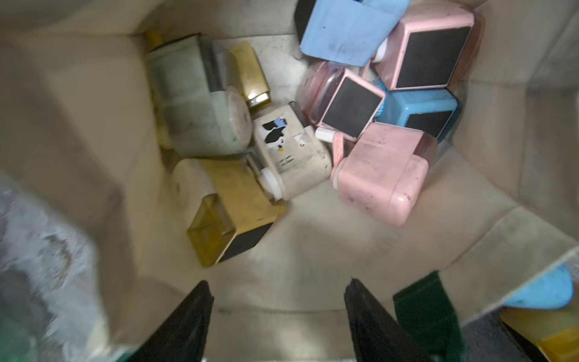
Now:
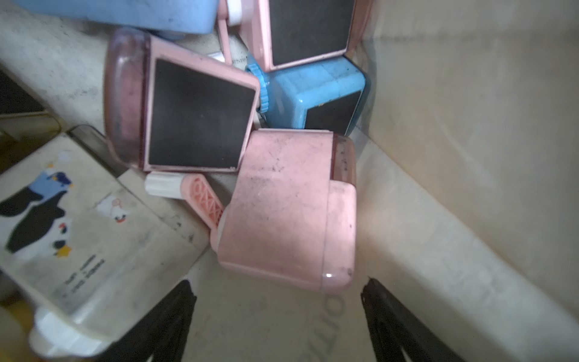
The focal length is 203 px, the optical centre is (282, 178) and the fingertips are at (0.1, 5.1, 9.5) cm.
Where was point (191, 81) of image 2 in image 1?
[354, 88]
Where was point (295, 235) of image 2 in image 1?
[382, 174]
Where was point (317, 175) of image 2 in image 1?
[405, 150]
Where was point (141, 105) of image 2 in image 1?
[330, 95]
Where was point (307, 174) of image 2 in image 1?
[399, 148]
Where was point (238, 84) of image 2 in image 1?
[375, 93]
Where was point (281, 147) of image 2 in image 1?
[387, 133]
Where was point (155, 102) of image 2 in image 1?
[336, 95]
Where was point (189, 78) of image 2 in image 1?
[354, 87]
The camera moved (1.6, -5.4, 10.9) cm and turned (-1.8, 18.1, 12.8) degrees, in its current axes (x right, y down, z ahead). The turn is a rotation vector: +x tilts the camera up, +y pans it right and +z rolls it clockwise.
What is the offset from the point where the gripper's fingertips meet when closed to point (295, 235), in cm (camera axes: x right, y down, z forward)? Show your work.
Same point in image 1: (382, 174)
Lens distortion: small
With the camera's turn undone = (382, 174) rotated by (1.8, -18.1, -12.8) degrees = (308, 155)
Shift in y = 155 − 235 = -80 px
Pixels from centre = 155 − 178 = -23 px
Depth = (focal length × move down − pixels from centre × move ahead) ÷ shift = (203 × (-5.4) − (-23) × 10.9) ÷ (-80) = (-1096.2 − (-250.7)) ÷ (-80) = -845.5 ÷ (-80) = 10.6 cm
Right of the camera ≈ 0.7 cm
Down from the camera ≈ 2.8 cm
From the fingertips = (right, down, depth) − fingertips = (0.7, 2.8, 10.6) − (0.1, 5.1, 9.5) = (0.6, -2.3, 1.1) cm
Between the fingers? no
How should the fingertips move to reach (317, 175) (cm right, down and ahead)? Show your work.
Same point in image 1: (405, 150)
Lens distortion: small, but non-square pixels can throw off triangulation
Depth by eye ≈ 11.4 cm
Right of the camera = (x − centre x) × depth ÷ focal length = (317 − 282) × 11.4 ÷ 203 = 2.0 cm
Down from the camera = (y − centre y) × depth ÷ focal length = (175 − 178) × 11.4 ÷ 203 = -0.2 cm
From the fingertips = (right, down, depth) − fingertips = (2.0, -0.2, 11.4) − (0.1, 5.1, 9.5) = (1.9, -5.3, 1.9) cm
Between the fingers? no
